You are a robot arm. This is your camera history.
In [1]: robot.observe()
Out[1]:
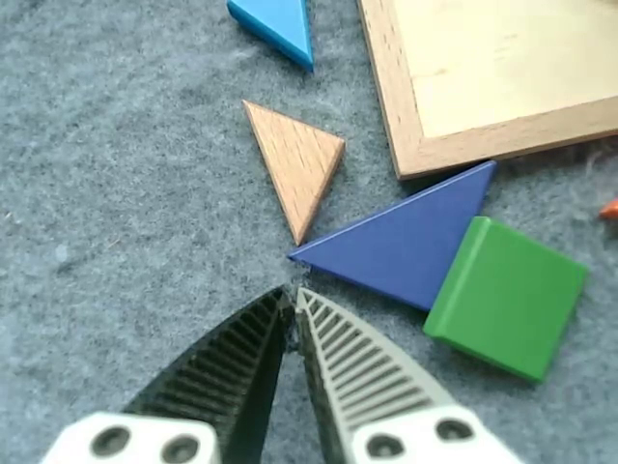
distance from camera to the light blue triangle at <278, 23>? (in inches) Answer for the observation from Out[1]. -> That's 5.3 in.
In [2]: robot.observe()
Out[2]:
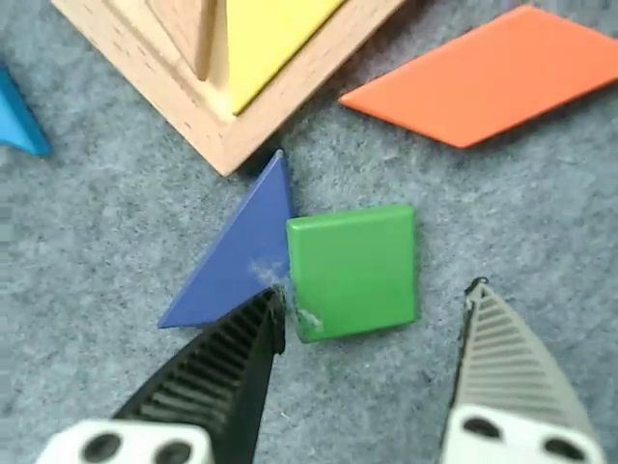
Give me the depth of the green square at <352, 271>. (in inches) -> Estimated at 4.8 in.
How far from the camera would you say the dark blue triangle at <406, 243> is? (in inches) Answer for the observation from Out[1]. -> I'd say 5.0 in.
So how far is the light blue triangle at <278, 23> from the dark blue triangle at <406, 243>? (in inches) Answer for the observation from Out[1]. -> It's about 3.1 in.
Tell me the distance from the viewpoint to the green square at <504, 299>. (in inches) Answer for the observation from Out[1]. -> Somewhere near 4.6 in.
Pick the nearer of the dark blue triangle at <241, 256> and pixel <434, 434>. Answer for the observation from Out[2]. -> Should be the dark blue triangle at <241, 256>.
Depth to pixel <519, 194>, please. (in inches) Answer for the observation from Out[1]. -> I'd estimate 5.2 in.
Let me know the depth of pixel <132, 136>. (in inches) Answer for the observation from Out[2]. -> Close to 5.1 in.
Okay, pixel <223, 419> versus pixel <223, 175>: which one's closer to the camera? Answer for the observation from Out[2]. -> Closer: pixel <223, 419>
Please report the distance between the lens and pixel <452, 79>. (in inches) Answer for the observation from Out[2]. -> That's 4.3 in.
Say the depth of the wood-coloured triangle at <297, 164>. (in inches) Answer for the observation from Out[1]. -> Roughly 5.2 in from the viewpoint.
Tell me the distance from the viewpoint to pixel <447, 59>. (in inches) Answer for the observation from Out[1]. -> It's 5.3 in away.
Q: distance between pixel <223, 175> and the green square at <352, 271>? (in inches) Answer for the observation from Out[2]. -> 1.8 in or so.
